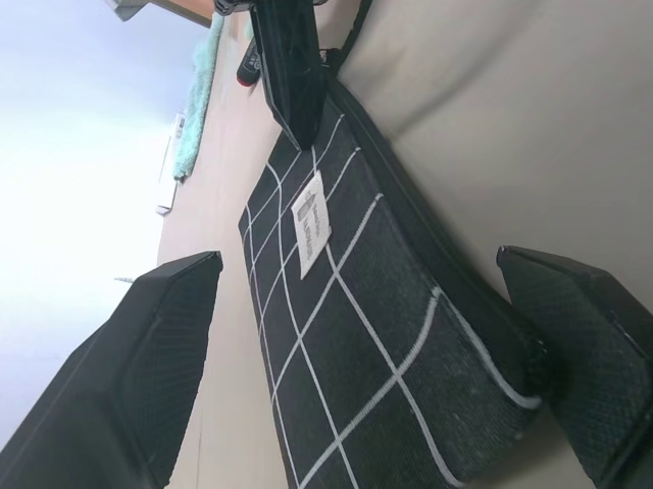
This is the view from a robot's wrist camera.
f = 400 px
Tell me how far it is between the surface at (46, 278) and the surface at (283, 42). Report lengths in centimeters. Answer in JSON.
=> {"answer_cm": 64.4}
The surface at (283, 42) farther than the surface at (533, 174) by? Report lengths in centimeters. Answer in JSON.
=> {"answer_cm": 8.1}
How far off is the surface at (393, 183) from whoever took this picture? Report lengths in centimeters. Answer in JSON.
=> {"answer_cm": 13.4}
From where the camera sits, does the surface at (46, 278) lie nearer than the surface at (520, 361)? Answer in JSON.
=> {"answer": false}
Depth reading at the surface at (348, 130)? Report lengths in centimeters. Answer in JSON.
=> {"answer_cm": 16.5}
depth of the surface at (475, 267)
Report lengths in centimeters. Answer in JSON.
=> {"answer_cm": 11.5}
